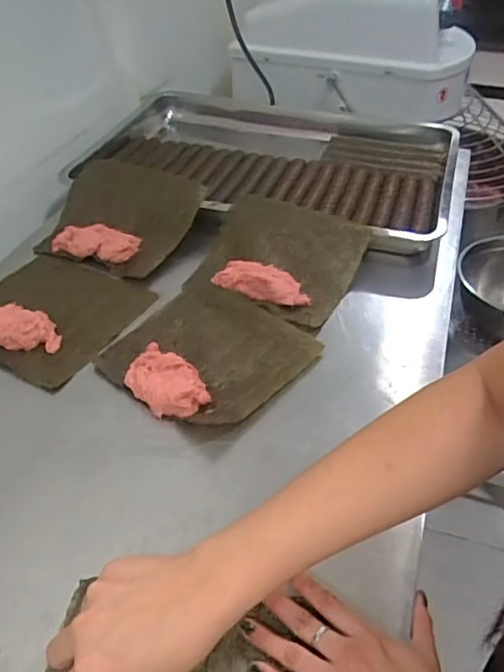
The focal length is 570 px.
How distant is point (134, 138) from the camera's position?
1.022 meters

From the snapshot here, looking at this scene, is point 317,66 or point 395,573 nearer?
point 395,573

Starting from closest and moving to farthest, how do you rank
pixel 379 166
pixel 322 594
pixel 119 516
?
1. pixel 322 594
2. pixel 119 516
3. pixel 379 166

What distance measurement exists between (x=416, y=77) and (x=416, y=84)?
13mm

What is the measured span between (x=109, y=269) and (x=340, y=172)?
399mm

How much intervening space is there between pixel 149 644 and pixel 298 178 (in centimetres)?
74.1

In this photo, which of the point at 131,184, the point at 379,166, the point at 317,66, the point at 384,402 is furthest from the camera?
the point at 317,66

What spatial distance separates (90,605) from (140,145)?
0.838m

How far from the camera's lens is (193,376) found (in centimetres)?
60.2

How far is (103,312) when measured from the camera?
28.26 inches

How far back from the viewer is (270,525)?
34.5 cm

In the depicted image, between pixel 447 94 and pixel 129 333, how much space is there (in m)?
0.909

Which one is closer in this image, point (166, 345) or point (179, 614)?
point (179, 614)

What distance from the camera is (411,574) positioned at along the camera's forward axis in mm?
464

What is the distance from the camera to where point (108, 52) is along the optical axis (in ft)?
3.496

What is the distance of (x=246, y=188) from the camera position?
0.919 metres

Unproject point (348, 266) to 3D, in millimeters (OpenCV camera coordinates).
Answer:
(127, -91, 742)

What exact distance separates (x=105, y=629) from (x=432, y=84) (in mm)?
1175

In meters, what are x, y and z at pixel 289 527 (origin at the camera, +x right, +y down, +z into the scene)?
(0.023, 0.114, 0.344)

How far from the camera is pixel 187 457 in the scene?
1.844ft

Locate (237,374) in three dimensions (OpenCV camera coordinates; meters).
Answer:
(-0.015, 0.042, 0.638)

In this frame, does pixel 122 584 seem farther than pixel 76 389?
No

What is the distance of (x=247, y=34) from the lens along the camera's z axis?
1.137 m
